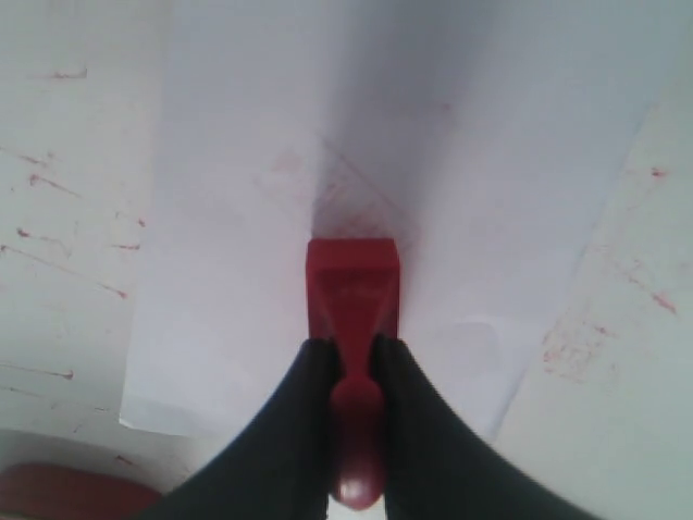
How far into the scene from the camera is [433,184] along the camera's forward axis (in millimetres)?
143

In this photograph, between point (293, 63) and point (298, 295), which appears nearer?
point (293, 63)

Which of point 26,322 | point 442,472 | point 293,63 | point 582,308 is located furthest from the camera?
point 26,322

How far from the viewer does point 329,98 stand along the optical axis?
13.6 centimetres

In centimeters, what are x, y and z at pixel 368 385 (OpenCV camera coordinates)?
(0.4, 2.2, 9.6)

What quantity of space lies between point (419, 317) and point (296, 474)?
95mm

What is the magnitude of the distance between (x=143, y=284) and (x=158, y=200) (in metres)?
0.029

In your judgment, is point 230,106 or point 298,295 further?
point 298,295

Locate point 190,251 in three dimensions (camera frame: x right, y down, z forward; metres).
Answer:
(-0.046, -0.002, 0.158)

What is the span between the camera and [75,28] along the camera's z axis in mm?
135

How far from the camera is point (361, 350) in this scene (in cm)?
10.6

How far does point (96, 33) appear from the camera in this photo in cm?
13.5

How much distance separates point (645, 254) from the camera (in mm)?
146

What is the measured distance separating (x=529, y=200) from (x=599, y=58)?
0.038 meters

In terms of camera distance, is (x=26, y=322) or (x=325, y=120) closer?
(x=325, y=120)

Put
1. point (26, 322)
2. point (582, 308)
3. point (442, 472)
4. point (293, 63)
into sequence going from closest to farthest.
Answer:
point (442, 472) < point (293, 63) < point (582, 308) < point (26, 322)

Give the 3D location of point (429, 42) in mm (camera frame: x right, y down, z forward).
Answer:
(20, -53, 129)

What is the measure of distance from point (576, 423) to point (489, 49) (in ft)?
0.382

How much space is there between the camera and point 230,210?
152mm

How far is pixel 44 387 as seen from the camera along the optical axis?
0.610 ft

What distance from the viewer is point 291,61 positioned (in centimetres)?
13.3

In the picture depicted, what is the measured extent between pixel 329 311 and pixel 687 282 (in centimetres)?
10.2

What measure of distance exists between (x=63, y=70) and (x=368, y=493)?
0.416 feet
